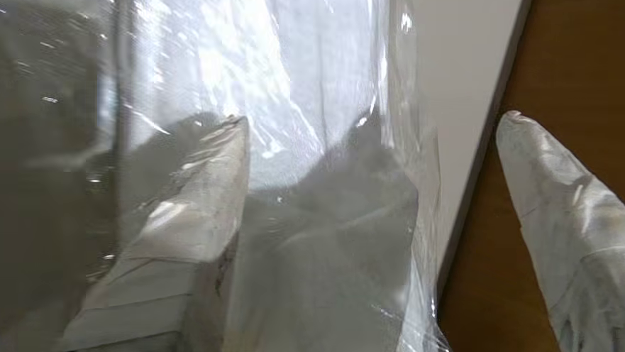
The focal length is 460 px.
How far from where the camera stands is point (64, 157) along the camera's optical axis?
0.13m

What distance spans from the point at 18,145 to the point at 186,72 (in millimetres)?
47

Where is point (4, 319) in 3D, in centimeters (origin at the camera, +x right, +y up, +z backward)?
(-8.5, -3.9, -13.2)

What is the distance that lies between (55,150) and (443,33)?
0.527 feet

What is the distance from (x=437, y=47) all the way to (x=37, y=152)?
0.523ft

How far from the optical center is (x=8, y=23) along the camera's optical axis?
0.392ft

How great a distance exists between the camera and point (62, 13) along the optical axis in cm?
11.9

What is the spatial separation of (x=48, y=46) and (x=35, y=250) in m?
0.06

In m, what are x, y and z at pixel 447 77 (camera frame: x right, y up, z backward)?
(0.063, 0.046, -0.207)

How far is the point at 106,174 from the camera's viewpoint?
129mm

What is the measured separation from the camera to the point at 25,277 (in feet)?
0.42

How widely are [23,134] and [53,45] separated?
0.02 m

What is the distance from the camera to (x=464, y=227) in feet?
0.69

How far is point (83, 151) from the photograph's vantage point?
12.7 centimetres

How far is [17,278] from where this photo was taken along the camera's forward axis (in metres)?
0.13

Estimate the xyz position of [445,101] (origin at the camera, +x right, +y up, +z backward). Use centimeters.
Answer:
(6.2, 3.5, -20.9)

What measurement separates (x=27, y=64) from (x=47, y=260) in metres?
0.05

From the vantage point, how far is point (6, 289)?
0.13 meters
